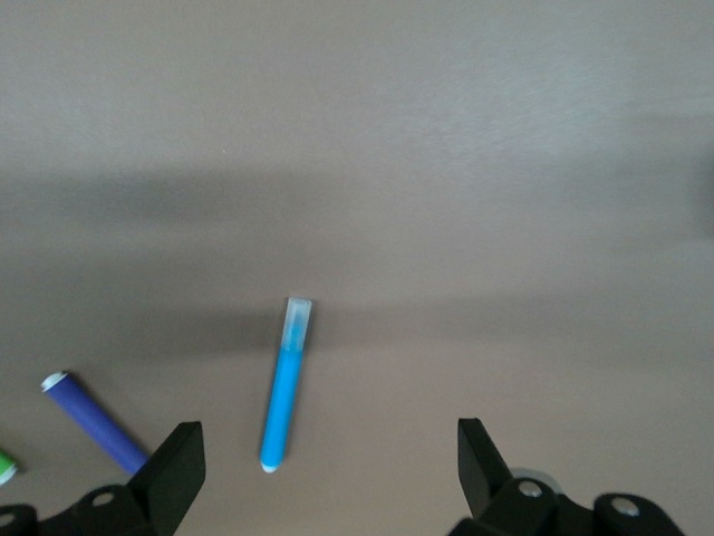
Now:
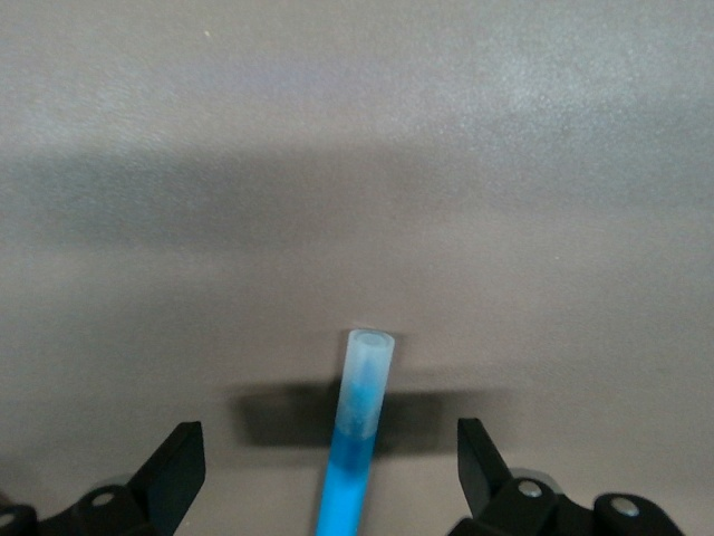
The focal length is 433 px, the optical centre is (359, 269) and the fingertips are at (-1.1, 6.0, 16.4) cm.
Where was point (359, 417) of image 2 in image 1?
[293, 342]
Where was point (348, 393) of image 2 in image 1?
[287, 330]
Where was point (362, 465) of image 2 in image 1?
[295, 365]
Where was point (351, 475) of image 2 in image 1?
[290, 370]
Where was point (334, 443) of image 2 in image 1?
[281, 355]
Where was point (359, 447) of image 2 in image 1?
[294, 355]
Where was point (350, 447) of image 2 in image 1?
[289, 356]
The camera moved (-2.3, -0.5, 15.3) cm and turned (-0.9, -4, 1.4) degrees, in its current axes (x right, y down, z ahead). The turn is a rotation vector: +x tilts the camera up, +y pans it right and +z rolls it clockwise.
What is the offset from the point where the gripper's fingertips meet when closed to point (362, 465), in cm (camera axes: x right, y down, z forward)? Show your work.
Same point in image 1: (295, 365)
Lens distortion: small
Without the rotation = (295, 365) rotated by (0.9, 4, -1.4) degrees = (328, 358)
Shift in y = 358 - 465 = -107 px
Pixels from centre = 358 - 269 = 89 px
Depth = (focal length × move down - pixels from centre × move ahead) / shift = (433 × (-0.5) - 89 × 15.3) / (-107) = (-216.5 - 1361.7) / (-107) = -1578.2 / (-107) = 14.7 cm
Right of the camera = (x - centre x) × depth / focal length = (362 - 359) × 14.7 / 433 = 0.1 cm
Down from the camera = (y - centre y) × depth / focal length = (465 - 269) × 14.7 / 433 = 6.7 cm
Offset = (right, down, depth) - fingertips = (0.1, 6.7, 14.7) - (-1.1, 6.0, 16.4) = (1.2, 0.7, -1.7) cm
Between the fingers? yes
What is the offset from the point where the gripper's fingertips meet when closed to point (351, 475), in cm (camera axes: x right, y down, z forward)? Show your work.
Same point in image 1: (290, 370)
Lens distortion: small
Without the rotation = (290, 370) rotated by (0.9, 4, -1.4) degrees = (323, 363)
Shift in y = 363 - 475 = -112 px
Pixels from centre = 363 - 269 = 94 px
Depth = (focal length × move down - pixels from centre × move ahead) / shift = (433 × (-0.5) - 94 × 15.3) / (-112) = (-216.5 - 1438.2) / (-112) = -1654.7 / (-112) = 14.8 cm
Right of the camera = (x - centre x) × depth / focal length = (351 - 359) × 14.8 / 433 = -0.3 cm
Down from the camera = (y - centre y) × depth / focal length = (475 - 269) × 14.8 / 433 = 7.0 cm
Offset = (right, down, depth) - fingertips = (-0.3, 7.0, 14.8) - (-1.1, 6.0, 16.4) = (0.8, 1.0, -1.6) cm
Between the fingers? yes
